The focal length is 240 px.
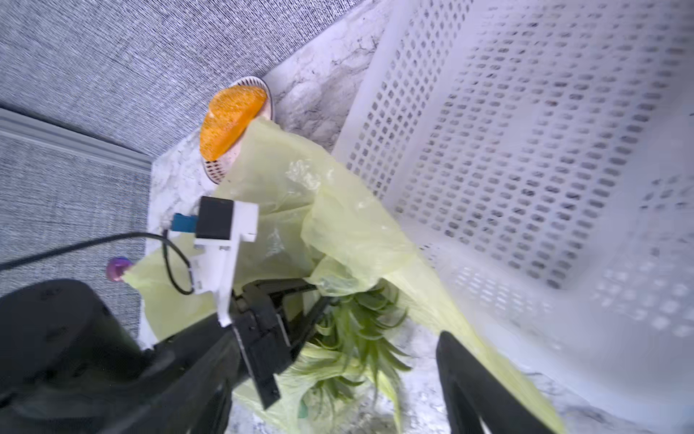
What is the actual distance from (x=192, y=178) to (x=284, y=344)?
1.837 ft

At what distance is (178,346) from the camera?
17.6cm

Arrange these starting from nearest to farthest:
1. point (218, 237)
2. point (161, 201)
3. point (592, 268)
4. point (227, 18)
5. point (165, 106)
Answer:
point (218, 237) < point (592, 268) < point (227, 18) < point (165, 106) < point (161, 201)

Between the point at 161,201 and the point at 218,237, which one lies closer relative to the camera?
the point at 218,237

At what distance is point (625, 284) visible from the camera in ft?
0.666

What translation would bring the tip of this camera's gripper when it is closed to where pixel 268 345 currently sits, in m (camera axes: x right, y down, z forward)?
(-0.051, 0.040, 0.079)

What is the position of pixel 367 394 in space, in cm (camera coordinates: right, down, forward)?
(3.5, 20.7, 29.4)

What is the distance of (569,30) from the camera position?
0.253 m

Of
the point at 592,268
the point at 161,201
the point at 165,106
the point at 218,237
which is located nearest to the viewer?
the point at 218,237

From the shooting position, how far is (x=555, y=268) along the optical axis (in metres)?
0.227

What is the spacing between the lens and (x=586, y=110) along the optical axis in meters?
0.235

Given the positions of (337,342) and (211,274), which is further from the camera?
(337,342)

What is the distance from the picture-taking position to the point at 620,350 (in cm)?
19.8

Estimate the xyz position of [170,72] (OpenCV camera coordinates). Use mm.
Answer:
(-355, -271, 512)

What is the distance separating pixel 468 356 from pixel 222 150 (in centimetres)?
50.9

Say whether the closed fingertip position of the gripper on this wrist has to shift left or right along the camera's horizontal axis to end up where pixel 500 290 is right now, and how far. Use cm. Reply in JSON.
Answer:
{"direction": "right", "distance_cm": 16.4}

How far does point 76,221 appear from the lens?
592 mm

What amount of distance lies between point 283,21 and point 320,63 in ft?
0.333

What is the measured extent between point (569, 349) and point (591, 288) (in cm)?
5.3

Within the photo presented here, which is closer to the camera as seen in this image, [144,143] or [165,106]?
[165,106]

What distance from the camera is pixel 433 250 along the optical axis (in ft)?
0.933

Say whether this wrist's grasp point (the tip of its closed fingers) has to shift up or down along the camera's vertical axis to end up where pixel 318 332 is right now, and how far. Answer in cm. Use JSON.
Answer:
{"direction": "down", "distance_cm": 6.3}

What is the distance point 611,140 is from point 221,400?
34.4 cm

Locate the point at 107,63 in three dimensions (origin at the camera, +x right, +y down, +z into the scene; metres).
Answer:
(-0.460, -0.272, 0.483)

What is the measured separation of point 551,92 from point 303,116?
0.343 meters

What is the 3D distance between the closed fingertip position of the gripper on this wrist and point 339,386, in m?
0.227

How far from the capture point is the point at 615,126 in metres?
0.222
